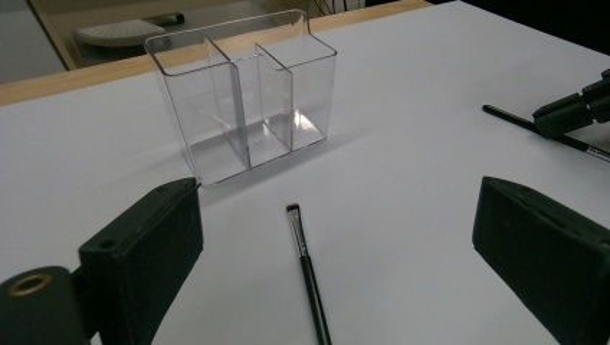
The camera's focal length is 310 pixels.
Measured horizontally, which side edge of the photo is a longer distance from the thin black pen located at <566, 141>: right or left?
Left.
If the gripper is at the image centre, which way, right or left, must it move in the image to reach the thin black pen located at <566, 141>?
Right.
